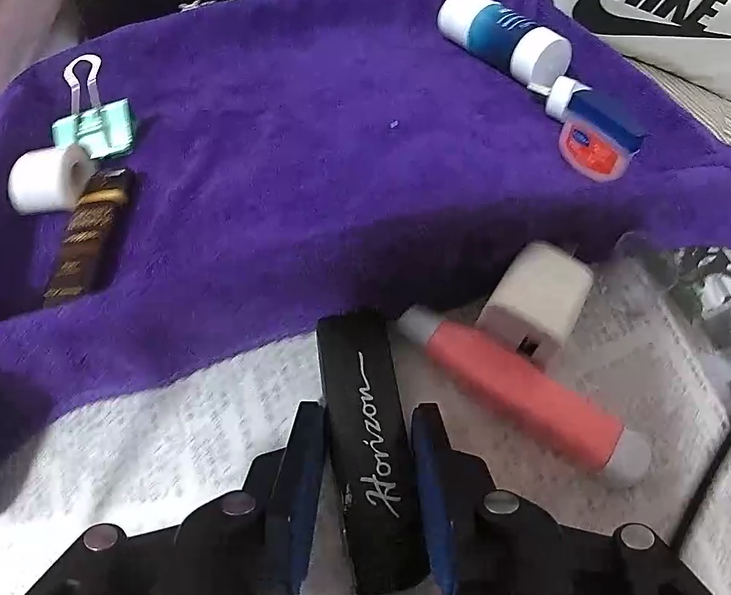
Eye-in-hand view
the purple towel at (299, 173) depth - 17.7 cm
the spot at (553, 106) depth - 19.6 cm
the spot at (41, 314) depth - 10.2 cm
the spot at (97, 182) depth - 16.5 cm
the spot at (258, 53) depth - 23.5 cm
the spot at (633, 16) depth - 23.5 cm
